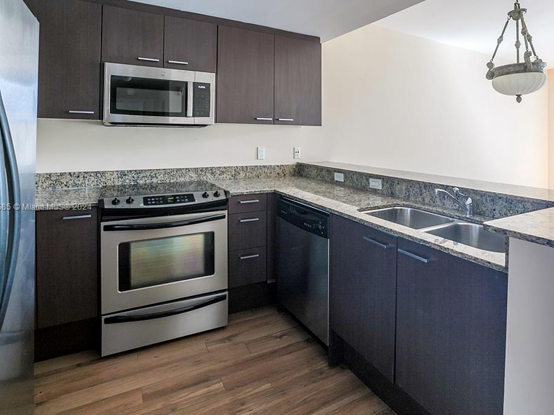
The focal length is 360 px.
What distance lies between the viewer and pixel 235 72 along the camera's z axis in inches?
108

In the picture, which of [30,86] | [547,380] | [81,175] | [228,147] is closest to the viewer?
[547,380]

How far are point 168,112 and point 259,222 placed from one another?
987mm

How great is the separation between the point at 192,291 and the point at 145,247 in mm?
423

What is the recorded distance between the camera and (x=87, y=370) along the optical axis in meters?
2.02

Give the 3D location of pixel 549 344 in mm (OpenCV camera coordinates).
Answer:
(755, 381, 992)

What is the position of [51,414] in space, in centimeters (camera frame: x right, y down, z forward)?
(-105, 97, 167)

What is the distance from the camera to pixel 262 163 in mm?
3299

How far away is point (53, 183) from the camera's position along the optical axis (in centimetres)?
249

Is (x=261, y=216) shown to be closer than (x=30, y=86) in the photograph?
No

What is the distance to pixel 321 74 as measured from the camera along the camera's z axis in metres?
3.25

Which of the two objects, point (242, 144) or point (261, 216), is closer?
point (261, 216)

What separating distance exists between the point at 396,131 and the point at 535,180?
12.5ft

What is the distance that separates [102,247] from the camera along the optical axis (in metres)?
2.06

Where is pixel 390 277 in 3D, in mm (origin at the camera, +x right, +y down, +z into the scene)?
(500, 312, 1582)

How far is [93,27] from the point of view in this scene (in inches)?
87.9

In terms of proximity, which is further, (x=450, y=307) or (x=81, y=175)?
(x=81, y=175)

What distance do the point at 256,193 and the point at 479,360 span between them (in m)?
1.70

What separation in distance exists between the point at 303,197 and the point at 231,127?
1183 millimetres

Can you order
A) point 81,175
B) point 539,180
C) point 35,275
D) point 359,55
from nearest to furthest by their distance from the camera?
point 35,275, point 81,175, point 359,55, point 539,180

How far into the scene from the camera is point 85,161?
2.59m

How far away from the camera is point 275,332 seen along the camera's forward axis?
242cm

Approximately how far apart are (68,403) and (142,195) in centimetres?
115
